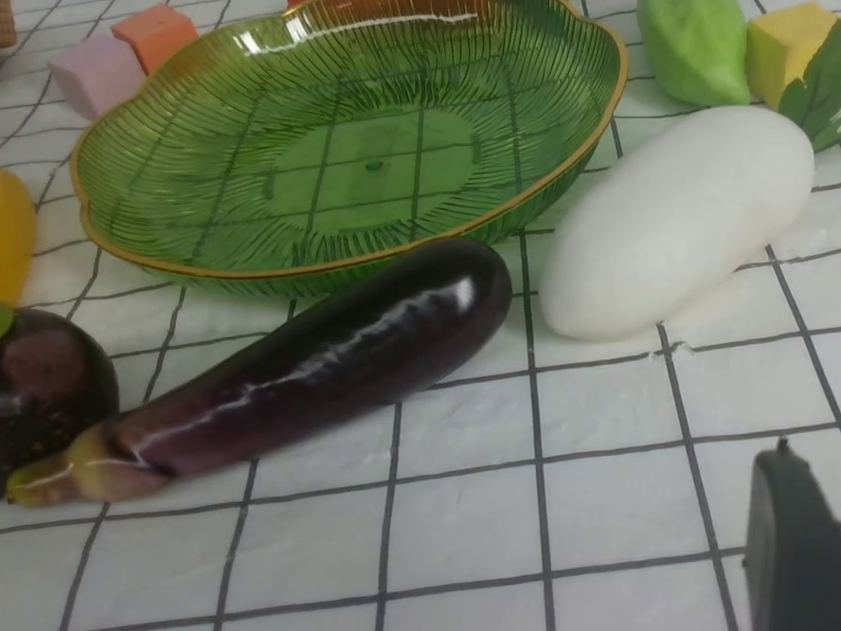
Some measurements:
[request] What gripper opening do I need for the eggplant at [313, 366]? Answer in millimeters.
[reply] About 35 mm
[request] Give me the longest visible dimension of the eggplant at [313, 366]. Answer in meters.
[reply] About 0.15 m
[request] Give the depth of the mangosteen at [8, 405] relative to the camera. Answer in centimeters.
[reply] About 27 cm
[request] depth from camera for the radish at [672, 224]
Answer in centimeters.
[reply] About 29 cm
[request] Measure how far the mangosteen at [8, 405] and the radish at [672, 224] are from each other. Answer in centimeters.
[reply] About 22 cm
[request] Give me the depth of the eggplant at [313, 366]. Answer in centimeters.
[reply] About 28 cm
